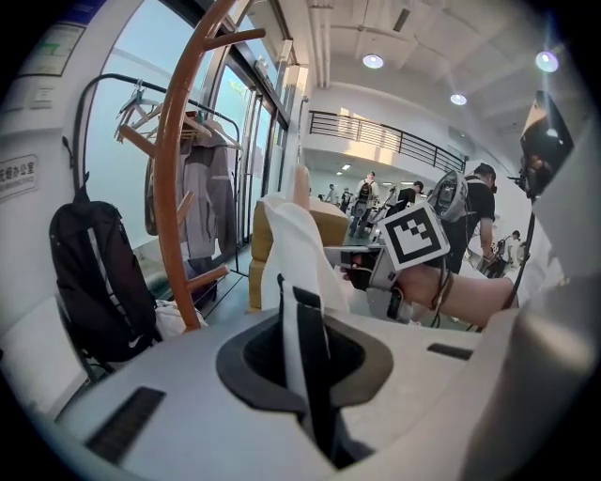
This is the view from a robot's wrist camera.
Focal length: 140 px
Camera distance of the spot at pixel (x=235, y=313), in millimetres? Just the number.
1097
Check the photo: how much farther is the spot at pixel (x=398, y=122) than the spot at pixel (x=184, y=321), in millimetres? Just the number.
3193
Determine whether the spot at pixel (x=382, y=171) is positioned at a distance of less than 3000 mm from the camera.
no
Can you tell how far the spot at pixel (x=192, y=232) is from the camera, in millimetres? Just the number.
745
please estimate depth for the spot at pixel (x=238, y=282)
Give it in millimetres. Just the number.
1408
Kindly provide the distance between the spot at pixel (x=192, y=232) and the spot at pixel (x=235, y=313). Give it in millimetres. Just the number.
787
